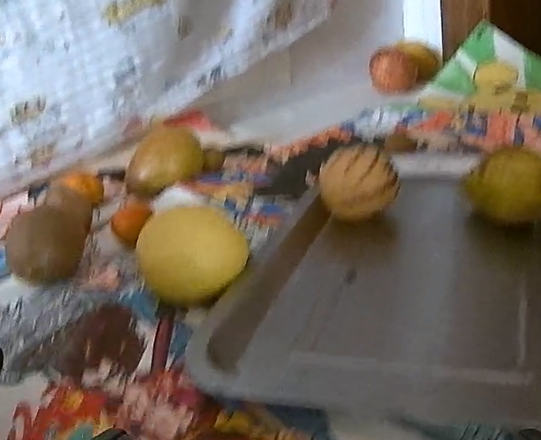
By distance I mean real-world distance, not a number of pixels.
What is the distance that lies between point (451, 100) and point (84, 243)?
0.454 meters

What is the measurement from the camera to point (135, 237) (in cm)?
39.8

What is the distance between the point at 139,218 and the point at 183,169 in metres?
0.091

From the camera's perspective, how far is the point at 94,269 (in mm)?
383

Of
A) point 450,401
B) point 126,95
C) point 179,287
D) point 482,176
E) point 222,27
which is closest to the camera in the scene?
point 450,401

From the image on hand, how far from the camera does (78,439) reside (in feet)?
0.772

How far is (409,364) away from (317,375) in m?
0.043

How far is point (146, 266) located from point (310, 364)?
0.109 meters

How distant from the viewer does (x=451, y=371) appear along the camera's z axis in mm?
244

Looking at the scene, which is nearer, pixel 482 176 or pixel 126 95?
pixel 482 176

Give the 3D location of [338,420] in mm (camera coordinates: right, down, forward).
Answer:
(28, 83, 228)

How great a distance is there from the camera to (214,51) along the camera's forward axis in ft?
1.969

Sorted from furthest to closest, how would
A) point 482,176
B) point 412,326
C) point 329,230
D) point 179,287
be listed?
point 329,230 → point 482,176 → point 179,287 → point 412,326

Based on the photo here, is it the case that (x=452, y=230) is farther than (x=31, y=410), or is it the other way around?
(x=452, y=230)

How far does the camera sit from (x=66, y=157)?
1.725 ft

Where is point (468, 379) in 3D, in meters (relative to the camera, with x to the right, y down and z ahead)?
(0.087, 0.069, 0.236)

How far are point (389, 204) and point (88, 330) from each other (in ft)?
0.696

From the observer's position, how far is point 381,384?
0.242 meters

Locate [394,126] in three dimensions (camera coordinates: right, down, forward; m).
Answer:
(0.125, -0.097, 0.577)

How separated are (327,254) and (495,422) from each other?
0.174 metres

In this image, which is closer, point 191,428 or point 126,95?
point 191,428

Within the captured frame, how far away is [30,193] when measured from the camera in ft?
1.712

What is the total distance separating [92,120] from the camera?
527 mm
